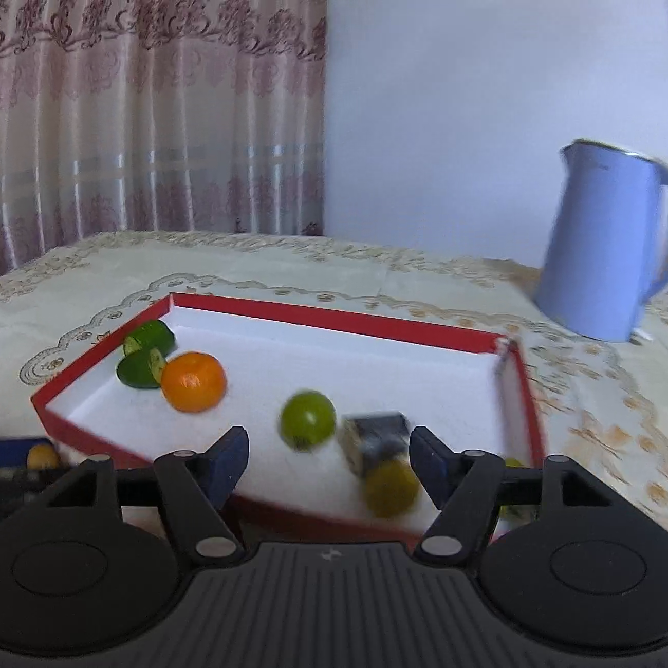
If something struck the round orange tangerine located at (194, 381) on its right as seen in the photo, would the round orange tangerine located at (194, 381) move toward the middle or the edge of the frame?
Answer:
The edge.
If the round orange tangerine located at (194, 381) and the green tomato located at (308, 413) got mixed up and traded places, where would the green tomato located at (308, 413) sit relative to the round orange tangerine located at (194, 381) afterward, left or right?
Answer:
Left.
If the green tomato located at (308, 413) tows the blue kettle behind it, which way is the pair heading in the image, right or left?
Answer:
Left.
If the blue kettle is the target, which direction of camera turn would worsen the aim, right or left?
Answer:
Left.
